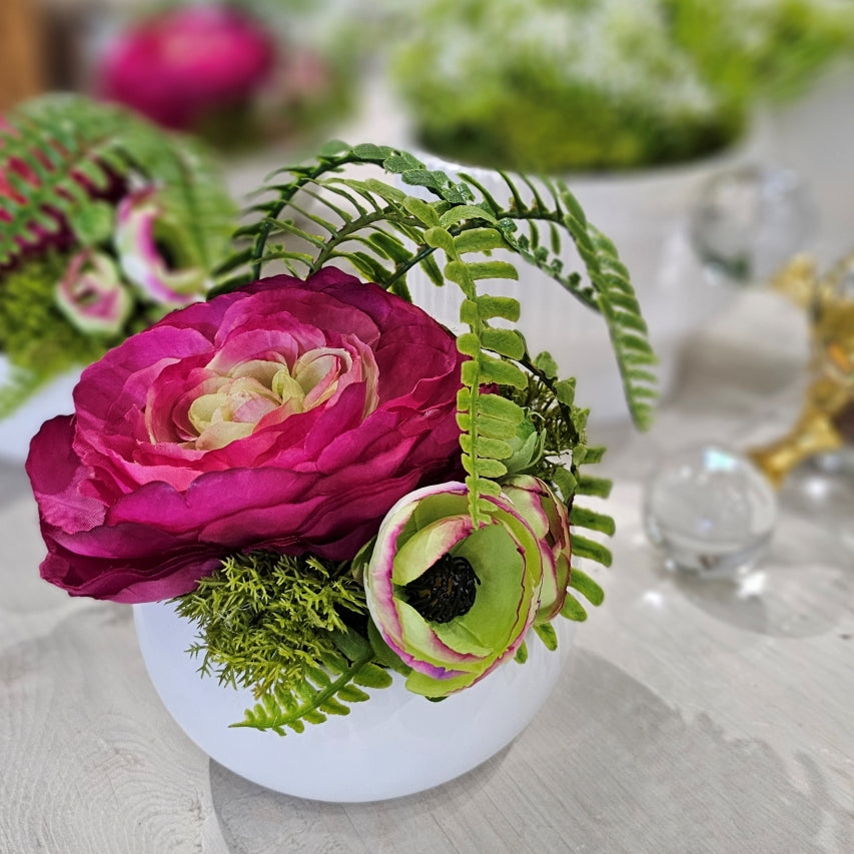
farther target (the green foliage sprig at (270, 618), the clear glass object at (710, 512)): clear glass object
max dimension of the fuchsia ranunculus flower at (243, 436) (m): 0.104
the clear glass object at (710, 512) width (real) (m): 0.043
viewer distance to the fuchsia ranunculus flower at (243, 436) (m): 0.327
